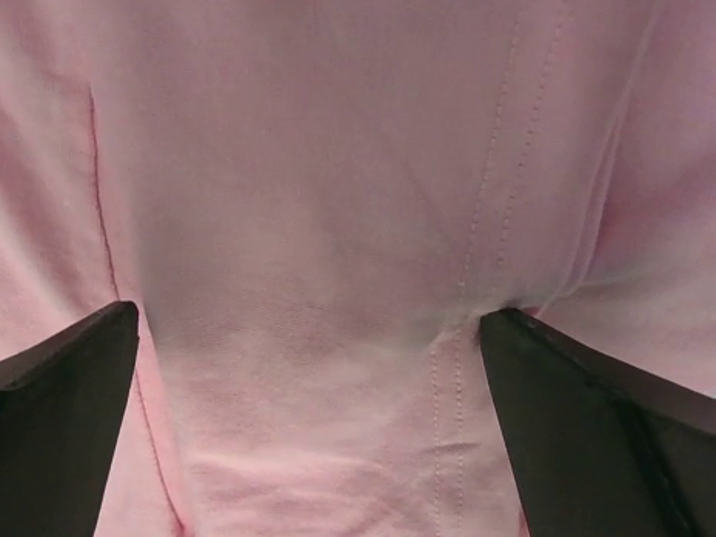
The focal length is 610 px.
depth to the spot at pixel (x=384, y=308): 14 centimeters.
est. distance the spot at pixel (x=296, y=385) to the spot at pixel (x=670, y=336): 9 centimeters.
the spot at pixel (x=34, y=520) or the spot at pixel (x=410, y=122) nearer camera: The spot at pixel (x=34, y=520).
